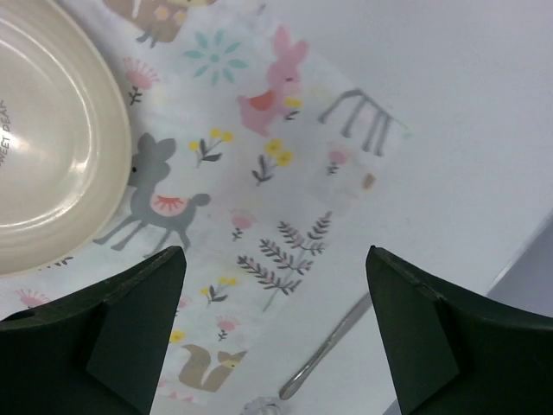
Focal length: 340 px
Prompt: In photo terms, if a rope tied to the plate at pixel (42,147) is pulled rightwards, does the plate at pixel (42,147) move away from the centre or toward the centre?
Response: Toward the centre

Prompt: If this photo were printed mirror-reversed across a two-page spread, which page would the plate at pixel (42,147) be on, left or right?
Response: Right

